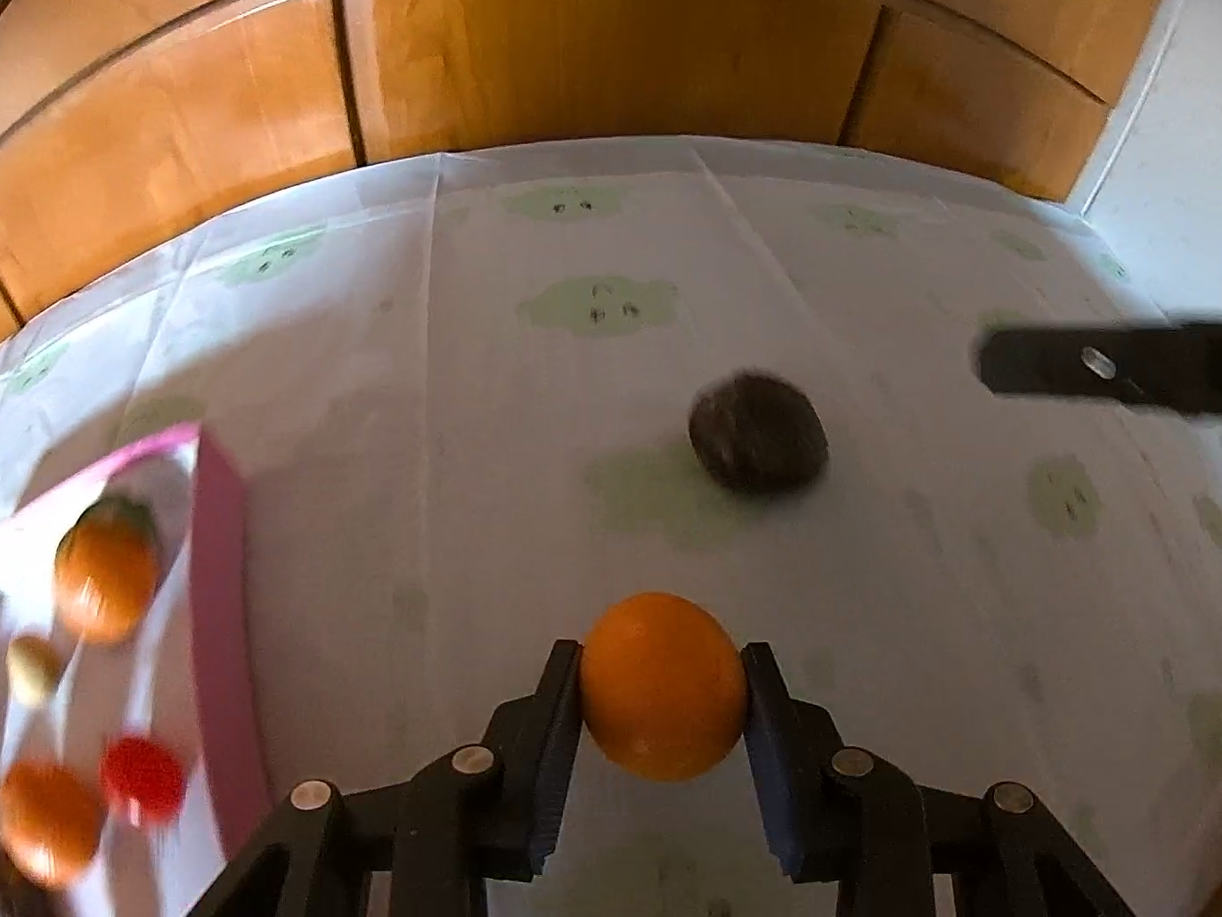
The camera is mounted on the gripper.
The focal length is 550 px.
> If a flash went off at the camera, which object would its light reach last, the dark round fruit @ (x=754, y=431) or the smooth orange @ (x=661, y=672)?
the dark round fruit
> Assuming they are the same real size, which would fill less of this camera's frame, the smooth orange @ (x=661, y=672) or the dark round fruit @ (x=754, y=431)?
the dark round fruit
